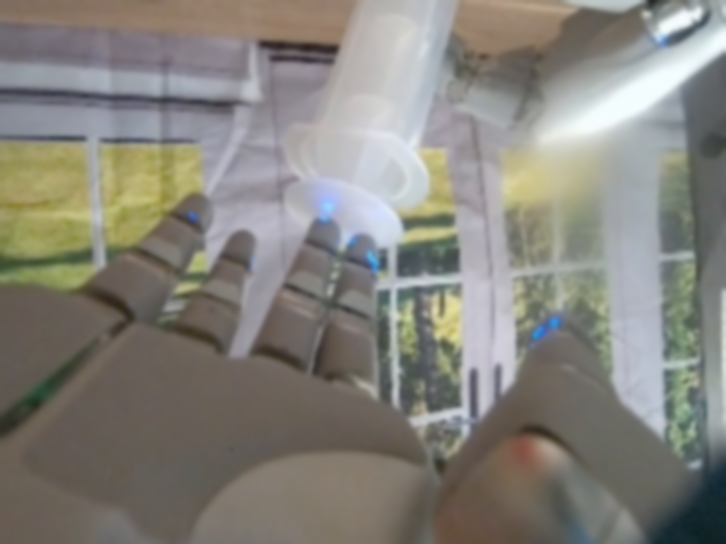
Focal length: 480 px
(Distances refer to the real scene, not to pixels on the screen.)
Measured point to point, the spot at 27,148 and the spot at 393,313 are twenty inches apart.
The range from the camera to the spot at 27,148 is twenty-one inches.
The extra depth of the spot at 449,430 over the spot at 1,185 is ten inches.
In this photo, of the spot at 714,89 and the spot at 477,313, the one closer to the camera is the spot at 477,313.
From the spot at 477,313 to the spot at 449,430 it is seven inches.
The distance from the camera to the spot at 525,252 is thirty-two inches.
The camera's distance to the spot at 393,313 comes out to twenty-eight inches.
